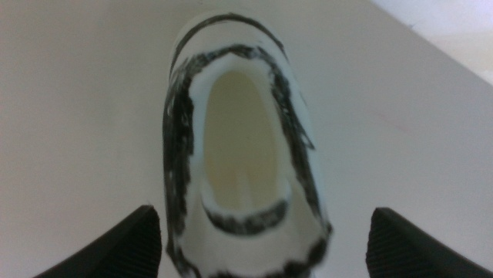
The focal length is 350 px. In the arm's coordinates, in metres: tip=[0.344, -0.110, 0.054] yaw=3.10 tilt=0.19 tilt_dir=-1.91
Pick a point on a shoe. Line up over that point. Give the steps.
Shoe: at (243, 147)
Going straight down, the gripper lands at: (262, 234)
Error right in the picture: about -0.005 m
Error up in the picture: about 0.022 m
Picture right, in the arm's axes = (cos(yaw), sin(yaw)) = (cos(3.10), sin(3.10)) = (-0.999, 0.042)
Picture up, in the arm's axes = (-sin(yaw), cos(yaw)) = (-0.042, -0.999)
Move = error right * picture right + error up * picture up = -0.005 * (-0.999, 0.042) + 0.022 * (-0.042, -0.999) = (0.004, -0.022) m
Target = tip + move = (0.344, -0.110) + (0.004, -0.022) = (0.348, -0.132) m
Length of the move = sqrt(0.004^2 + (-0.022)^2) = 0.022 m
Lined up before moving (within 0.02 m)? 0.022 >= 0.02, so no
